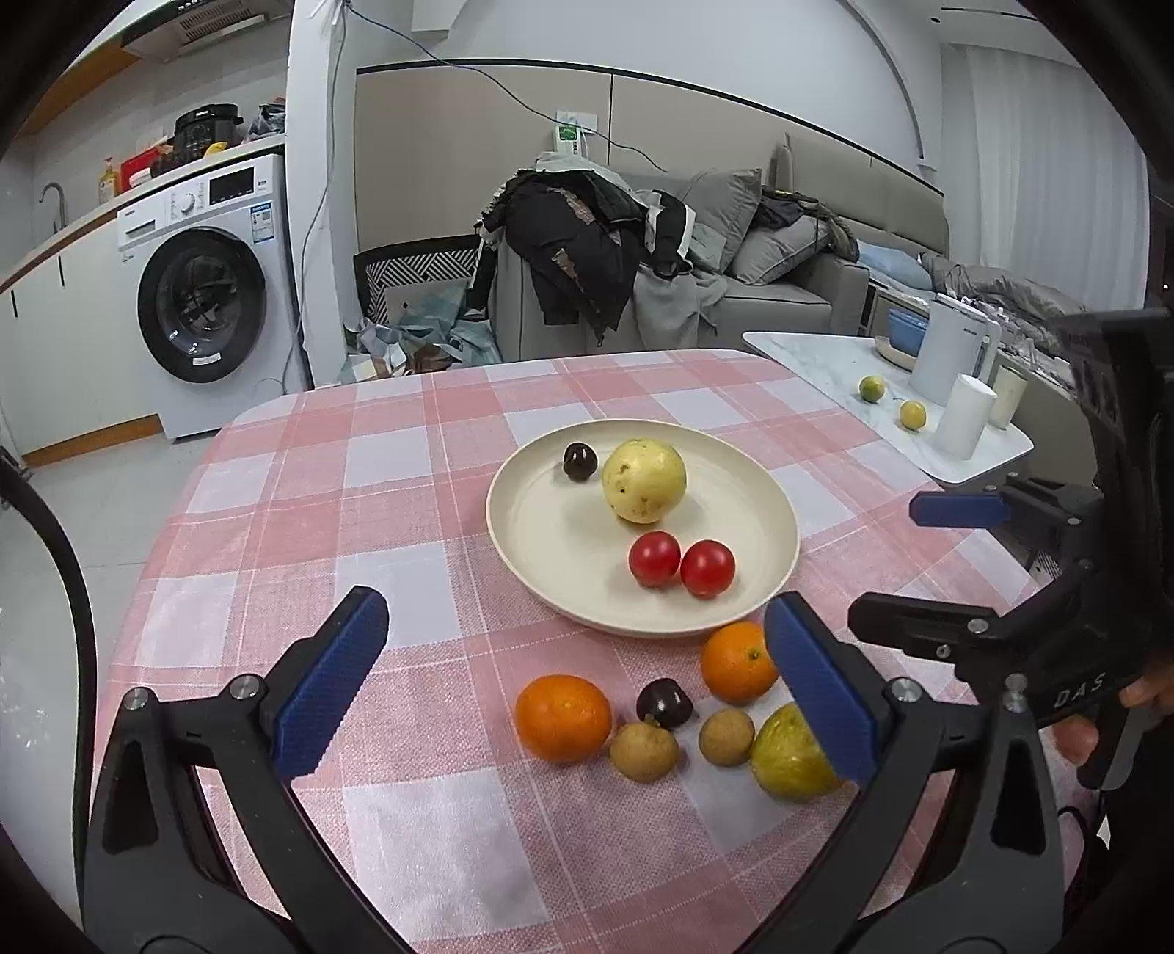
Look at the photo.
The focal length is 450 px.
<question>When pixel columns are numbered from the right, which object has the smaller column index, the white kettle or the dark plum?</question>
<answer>the white kettle</answer>
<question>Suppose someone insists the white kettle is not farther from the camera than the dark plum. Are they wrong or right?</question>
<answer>wrong</answer>
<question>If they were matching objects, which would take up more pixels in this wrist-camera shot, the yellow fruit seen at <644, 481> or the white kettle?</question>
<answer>the yellow fruit</answer>
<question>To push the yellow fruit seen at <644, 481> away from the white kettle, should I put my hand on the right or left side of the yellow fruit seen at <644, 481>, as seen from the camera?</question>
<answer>right</answer>
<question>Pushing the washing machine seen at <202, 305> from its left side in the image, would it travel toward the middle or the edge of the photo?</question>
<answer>the middle</answer>
